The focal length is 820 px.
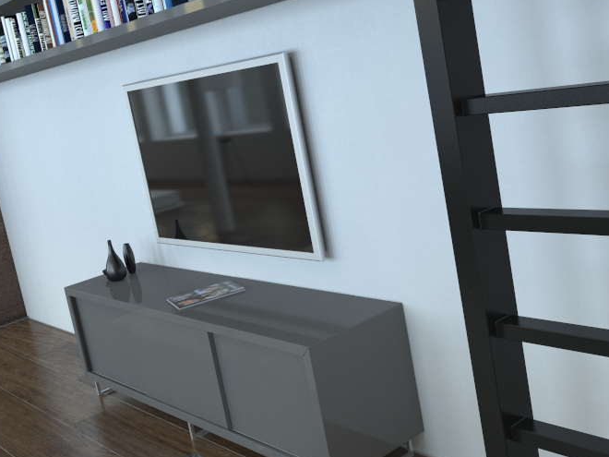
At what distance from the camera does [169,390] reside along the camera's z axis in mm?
3627

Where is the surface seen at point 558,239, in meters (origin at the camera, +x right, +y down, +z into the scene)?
(0.73, 0.03, 2.37)

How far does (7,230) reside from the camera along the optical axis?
6072 millimetres

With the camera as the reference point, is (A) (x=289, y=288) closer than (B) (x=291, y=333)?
No

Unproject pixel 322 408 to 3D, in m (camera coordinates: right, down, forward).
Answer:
(0.06, 0.60, 2.74)

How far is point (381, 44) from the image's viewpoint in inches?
106

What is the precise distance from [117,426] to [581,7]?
2.82 m

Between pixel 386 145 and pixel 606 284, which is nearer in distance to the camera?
pixel 606 284

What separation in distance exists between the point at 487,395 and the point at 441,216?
0.82 meters

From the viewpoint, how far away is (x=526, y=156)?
2.38 meters

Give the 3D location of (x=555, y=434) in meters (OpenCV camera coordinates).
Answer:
(0.59, 0.48, 1.95)

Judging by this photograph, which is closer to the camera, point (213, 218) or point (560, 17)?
point (560, 17)

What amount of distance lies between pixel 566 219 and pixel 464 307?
0.37 m

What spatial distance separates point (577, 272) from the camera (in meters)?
2.36

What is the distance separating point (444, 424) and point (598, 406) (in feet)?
2.20

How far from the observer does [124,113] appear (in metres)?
4.19

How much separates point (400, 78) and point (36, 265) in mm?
3902

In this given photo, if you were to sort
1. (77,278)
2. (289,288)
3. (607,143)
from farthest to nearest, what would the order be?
(77,278)
(289,288)
(607,143)

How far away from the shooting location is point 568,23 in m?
2.16

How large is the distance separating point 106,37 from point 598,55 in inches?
77.9

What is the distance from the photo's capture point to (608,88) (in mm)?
1579

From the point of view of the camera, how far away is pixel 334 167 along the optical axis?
3.04m

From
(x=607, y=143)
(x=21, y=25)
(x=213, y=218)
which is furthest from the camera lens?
(x=21, y=25)
